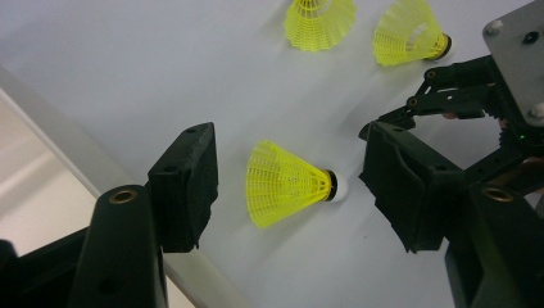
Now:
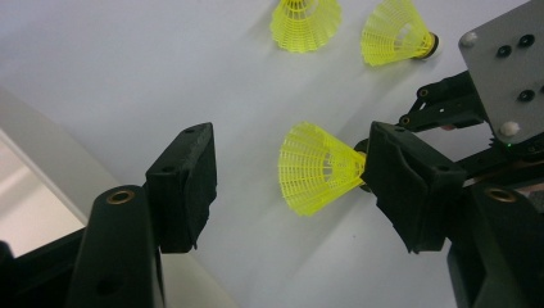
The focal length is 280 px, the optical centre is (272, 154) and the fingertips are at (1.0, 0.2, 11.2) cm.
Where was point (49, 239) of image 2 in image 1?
[56, 236]
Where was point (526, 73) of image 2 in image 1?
out of view
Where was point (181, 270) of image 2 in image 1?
[192, 266]
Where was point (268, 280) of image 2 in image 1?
[276, 278]
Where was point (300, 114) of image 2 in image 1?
[309, 114]
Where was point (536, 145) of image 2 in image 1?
out of view
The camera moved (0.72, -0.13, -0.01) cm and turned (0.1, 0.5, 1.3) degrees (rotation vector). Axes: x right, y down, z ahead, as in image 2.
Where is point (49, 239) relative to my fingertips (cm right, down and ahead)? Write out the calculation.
In image 1: (56, 236)
Lens distortion: small
Corrected for the turn = (56, 236) rotated by (-0.1, -0.5, -1.3) degrees = (54, 242)
Parallax in x = 54 − 49 = 5 px, too small to triangulate
Estimated depth ≈ 20.6 cm
Right of the camera ≈ -16.6 cm
Down from the camera ≈ 6.4 cm
Offset = (right, down, depth) − fingertips = (-16.6, 6.4, 20.6) − (1.0, 0.2, 11.2) = (-17.6, 6.2, 9.4) cm
Is that point where the fingertips would close? no
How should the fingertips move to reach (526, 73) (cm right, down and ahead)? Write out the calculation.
In image 1: out of view, so can't triangulate
Estimated depth ≈ 11.9 cm
Right of the camera = (x − centre x) × depth / focal length = (526 − 272) × 11.9 / 280 = 10.8 cm
Down from the camera = (y − centre y) × depth / focal length = (73 − 154) × 11.9 / 280 = -3.4 cm
Offset = (right, down, depth) − fingertips = (10.8, -3.4, 11.9) − (1.0, 0.2, 11.2) = (9.8, -3.6, 0.7) cm
Is that point where the fingertips would close? no
